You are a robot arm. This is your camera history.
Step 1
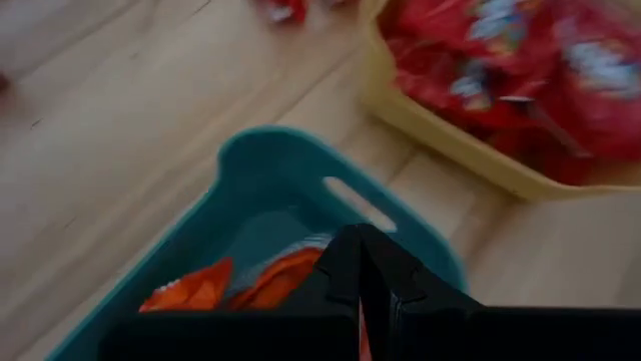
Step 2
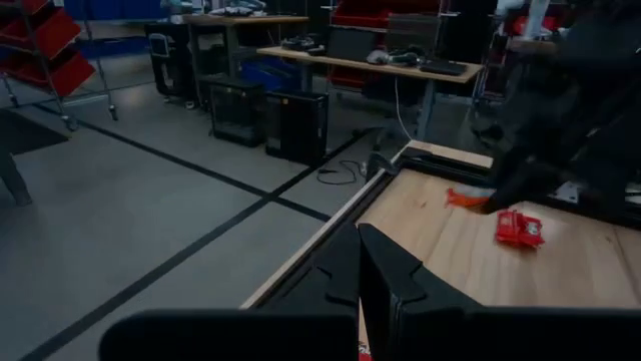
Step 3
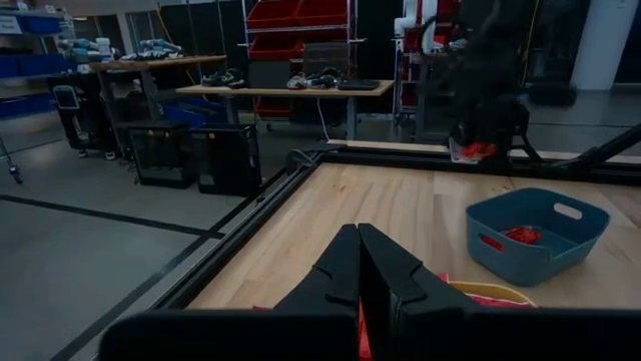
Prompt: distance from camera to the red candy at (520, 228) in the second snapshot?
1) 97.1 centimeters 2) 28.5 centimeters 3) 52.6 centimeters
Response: 3

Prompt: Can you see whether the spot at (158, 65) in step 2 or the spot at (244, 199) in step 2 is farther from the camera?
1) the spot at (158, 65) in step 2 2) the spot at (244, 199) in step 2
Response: 1

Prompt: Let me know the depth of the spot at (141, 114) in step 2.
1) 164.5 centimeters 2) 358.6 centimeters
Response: 2

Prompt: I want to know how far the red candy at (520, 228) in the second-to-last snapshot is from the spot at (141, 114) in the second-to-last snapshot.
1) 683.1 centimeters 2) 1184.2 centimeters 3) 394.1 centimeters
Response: 3

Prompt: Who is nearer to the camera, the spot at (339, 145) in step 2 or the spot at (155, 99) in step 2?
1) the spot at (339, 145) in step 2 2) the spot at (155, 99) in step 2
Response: 1

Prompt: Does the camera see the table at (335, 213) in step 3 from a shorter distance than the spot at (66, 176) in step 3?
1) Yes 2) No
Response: 1

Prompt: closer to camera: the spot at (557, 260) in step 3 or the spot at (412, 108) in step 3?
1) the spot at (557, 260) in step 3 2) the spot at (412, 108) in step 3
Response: 1

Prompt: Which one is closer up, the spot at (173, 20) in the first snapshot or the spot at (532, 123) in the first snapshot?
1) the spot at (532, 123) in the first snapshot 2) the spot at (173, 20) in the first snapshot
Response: 1

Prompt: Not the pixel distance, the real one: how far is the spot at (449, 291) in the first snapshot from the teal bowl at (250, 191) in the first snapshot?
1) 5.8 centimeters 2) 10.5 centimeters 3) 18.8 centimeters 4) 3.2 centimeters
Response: 2

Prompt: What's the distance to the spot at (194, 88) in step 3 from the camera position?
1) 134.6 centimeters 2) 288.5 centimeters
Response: 2

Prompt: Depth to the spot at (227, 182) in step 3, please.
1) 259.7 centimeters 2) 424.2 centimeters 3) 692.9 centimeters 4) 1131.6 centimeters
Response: 1

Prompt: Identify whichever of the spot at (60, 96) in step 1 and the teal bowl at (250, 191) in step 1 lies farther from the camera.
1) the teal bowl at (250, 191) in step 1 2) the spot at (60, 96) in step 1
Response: 2

